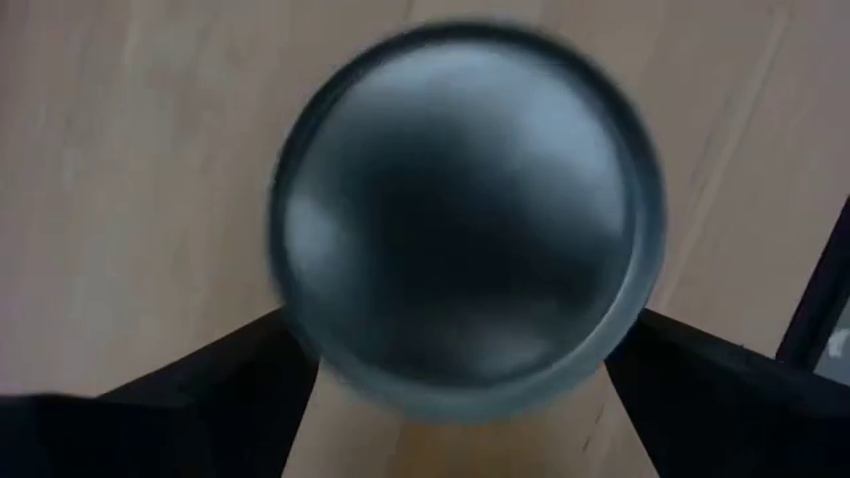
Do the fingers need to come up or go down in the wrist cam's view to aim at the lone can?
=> Up.
